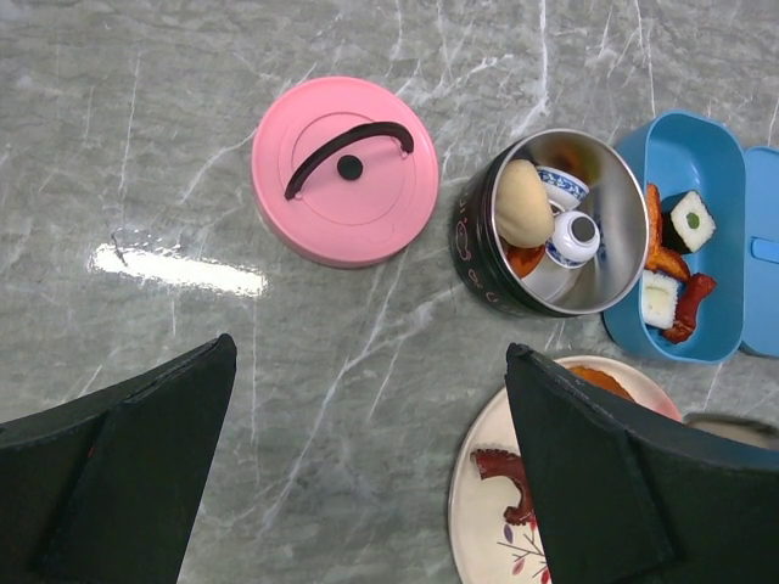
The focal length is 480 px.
1. tcp to the pink round lid at pixel (345, 164) along the approach axis, how far
Use inches.
6.8
2. tcp to the steel round container at pixel (612, 203) along the approach axis, how far
Use inches.
7.0
3. How far away does the plate at pixel (496, 552) sit from the point where this was shot in inches?
12.5
4. Do we move right or left to line up with the pink round lid at pixel (345, 164)?
left
5. Say whether the arm needs to shift left or right to align with the plate at pixel (496, 552).
right
6. How far to the side of the end effector does the steel round container at pixel (612, 203) lie in inches? Positive means right.
+6.3
